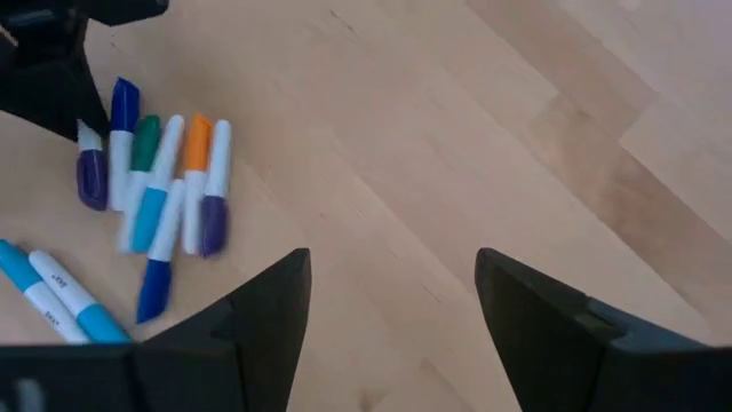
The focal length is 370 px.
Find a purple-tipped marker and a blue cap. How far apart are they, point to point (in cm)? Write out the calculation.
Purple-tipped marker: at (214, 210), depth ≈ 22.3 cm
Blue cap: at (126, 97), depth ≈ 23.5 cm
Offset in the image plane ≈ 9.4 cm
Depth offset = 23.5 - 22.3 = 1.2 cm
Straight-line distance = sqrt(offset in the image plane^2 + depth offset^2) = sqrt(9.4^2 + 1.2^2) = 9.5 cm
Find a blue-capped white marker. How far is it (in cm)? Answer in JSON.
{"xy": [95, 319], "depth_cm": 21.1}
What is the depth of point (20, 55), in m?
0.184
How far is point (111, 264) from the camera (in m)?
0.226
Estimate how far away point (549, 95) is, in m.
0.249
